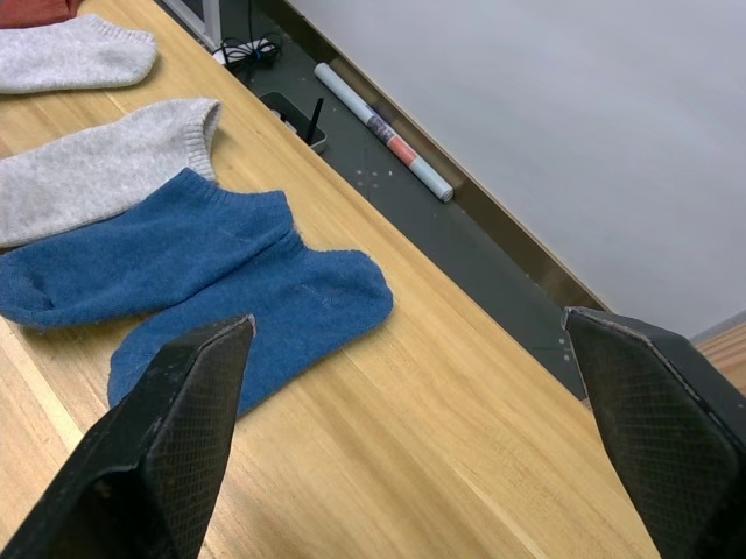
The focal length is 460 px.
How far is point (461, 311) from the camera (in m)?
0.348
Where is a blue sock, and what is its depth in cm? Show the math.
Location: (141, 261)
Endpoints: (8, 317), (274, 192)
Apparent span = sqrt((274 - 8)**2 + (317 - 192)**2) = 294 px
True span ~ 18.6 cm
Depth = focal length * true span / apparent span = 460 * 18.6 / 294 = 29.1 cm
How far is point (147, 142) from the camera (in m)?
0.358
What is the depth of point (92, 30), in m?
0.406
